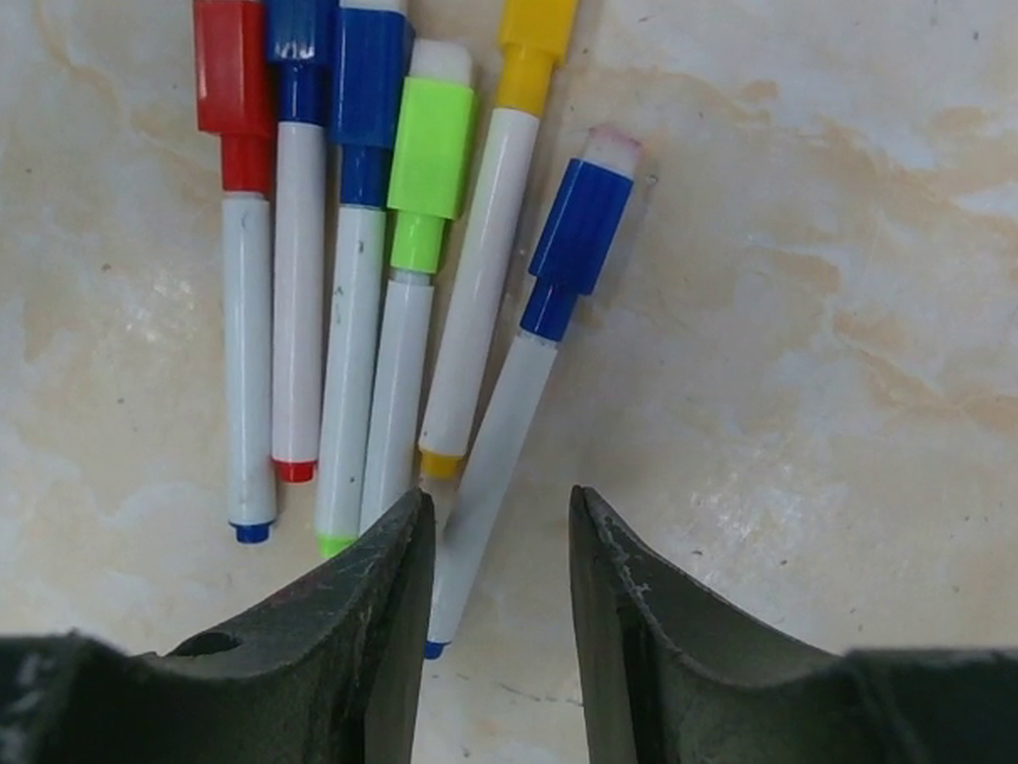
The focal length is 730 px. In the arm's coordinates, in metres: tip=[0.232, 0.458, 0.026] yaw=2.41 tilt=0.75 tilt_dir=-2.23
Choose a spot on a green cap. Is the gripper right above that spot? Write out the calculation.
Green cap: at (431, 153)
Going straight down, the gripper lands at: (502, 498)
Offset right in the image ≈ -0.012 m
Offset up in the image ≈ 0.067 m
Image right, in the arm's axes = (cos(yaw), sin(yaw)) = (cos(2.41), sin(2.41)) = (-0.744, 0.668)
Image up, in the arm's axes = (-sin(yaw), cos(yaw)) = (-0.668, -0.744)
Move = offset right × image right + offset up × image up = -0.012 × (-0.744, 0.668) + 0.067 × (-0.668, -0.744) = (-0.036, -0.058) m
Target = tip + move = (0.232, 0.458) + (-0.036, -0.058) = (0.196, 0.400) m
Distance to move = √((-0.036)² + (-0.058)²) = 0.068 m
Lined up (within 0.02 m)? 0.068 ≥ 0.02, so no
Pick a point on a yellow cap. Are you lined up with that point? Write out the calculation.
Yellow cap: at (535, 36)
Going straight down, the gripper lands at: (502, 498)
Offset right in the image ≈ 0.007 m
Offset up in the image ≈ 0.088 m
Image right, in the arm's axes = (cos(yaw), sin(yaw)) = (cos(2.41), sin(2.41)) = (-0.744, 0.668)
Image up, in the arm's axes = (-sin(yaw), cos(yaw)) = (-0.668, -0.744)
Move = offset right × image right + offset up × image up = 0.007 × (-0.744, 0.668) + 0.088 × (-0.668, -0.744) = (-0.064, -0.061) m
Target = tip + move = (0.232, 0.458) + (-0.064, -0.061) = (0.168, 0.397) m
Distance to move = √((-0.064)² + (-0.061)²) = 0.088 m
Lined up (within 0.02 m)? 0.088 ≥ 0.02, so no
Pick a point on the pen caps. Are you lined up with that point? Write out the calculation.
Pen caps: at (367, 69)
Going straight down, the gripper lands at: (502, 498)
Offset right in the image ≈ -0.024 m
Offset up in the image ≈ 0.082 m
Image right, in the arm's axes = (cos(yaw), sin(yaw)) = (cos(2.41), sin(2.41)) = (-0.744, 0.668)
Image up, in the arm's axes = (-sin(yaw), cos(yaw)) = (-0.668, -0.744)
Move = offset right × image right + offset up × image up = -0.024 × (-0.744, 0.668) + 0.082 × (-0.668, -0.744) = (-0.037, -0.077) m
Target = tip + move = (0.232, 0.458) + (-0.037, -0.077) = (0.195, 0.381) m
Distance to move = √((-0.037)² + (-0.077)²) = 0.085 m
Lined up (within 0.02 m)? 0.085 ≥ 0.02, so no
